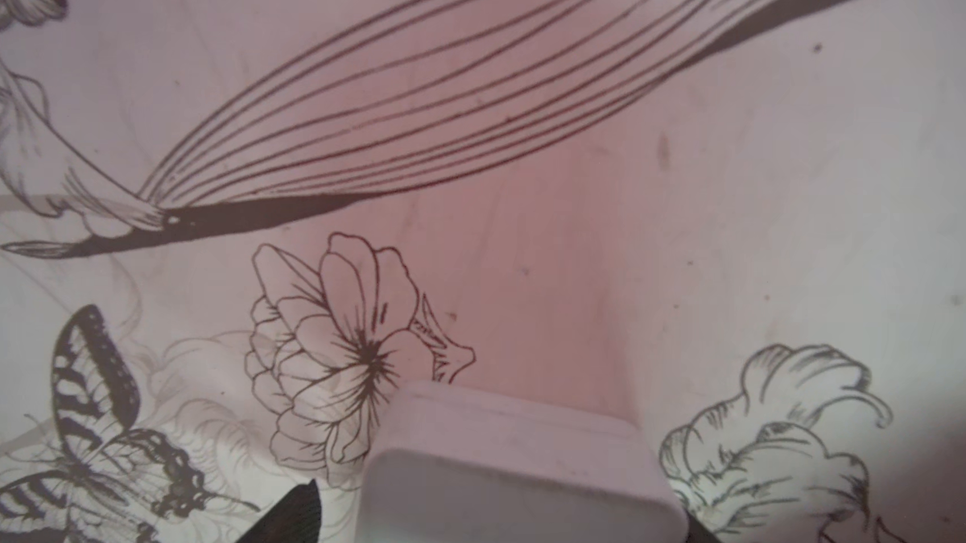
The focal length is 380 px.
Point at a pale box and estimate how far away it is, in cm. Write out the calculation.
Pixel: (515, 520)
Endpoints: (358, 508), (687, 537)
Apparent size = √((687 - 358)² + (537 - 508)²) = 330 px
Physical size ≈ 6.4 cm
Depth = focal length · physical size / apparent size = 380 · 6.4 / 330 = 7.4 cm
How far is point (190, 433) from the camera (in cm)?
10.2
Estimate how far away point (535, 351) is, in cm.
9.2
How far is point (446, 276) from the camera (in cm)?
8.9
